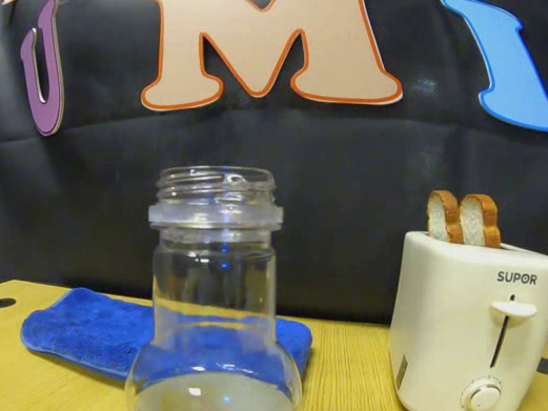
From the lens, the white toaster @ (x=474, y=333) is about 21 cm away.
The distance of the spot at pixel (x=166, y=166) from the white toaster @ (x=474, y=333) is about 48 cm.
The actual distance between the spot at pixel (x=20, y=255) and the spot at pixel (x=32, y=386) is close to 52 cm.
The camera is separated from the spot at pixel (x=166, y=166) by 51 cm.
